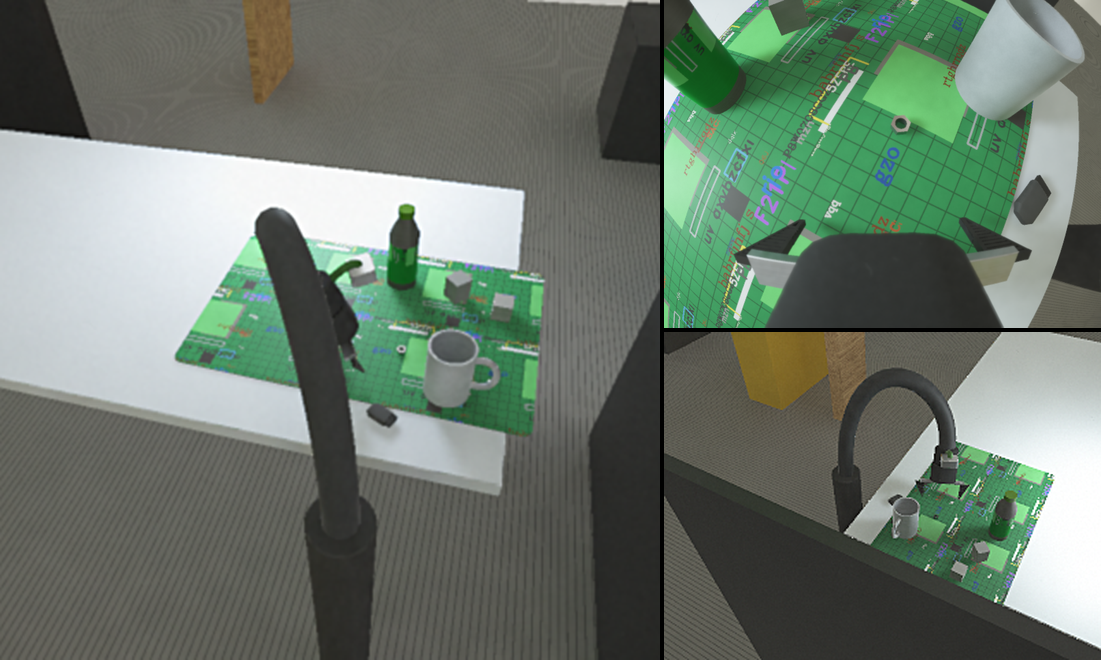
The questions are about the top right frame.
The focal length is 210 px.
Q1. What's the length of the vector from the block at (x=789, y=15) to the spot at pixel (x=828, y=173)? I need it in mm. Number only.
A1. 157

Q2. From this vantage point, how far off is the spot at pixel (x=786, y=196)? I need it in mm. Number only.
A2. 141

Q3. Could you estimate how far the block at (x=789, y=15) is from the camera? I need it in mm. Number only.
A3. 151

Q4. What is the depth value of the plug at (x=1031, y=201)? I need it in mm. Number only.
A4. 141

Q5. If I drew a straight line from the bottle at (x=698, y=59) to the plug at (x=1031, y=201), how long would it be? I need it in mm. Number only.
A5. 277

